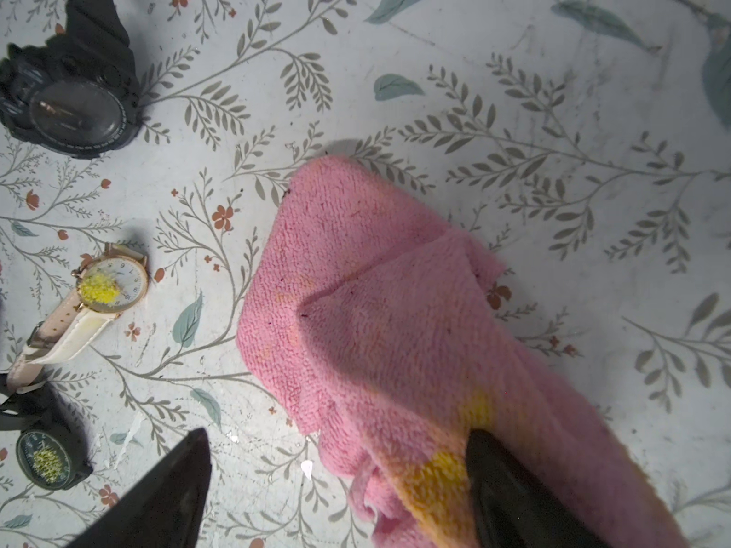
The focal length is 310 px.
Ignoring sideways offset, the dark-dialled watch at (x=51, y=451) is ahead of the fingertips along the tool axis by 5.8 cm.
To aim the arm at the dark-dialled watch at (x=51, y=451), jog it 17.8 cm to the left and 8.7 cm down.
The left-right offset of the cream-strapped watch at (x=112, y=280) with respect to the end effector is 12.5 cm to the left.
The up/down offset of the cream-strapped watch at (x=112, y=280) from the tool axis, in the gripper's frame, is 0.9 cm up.
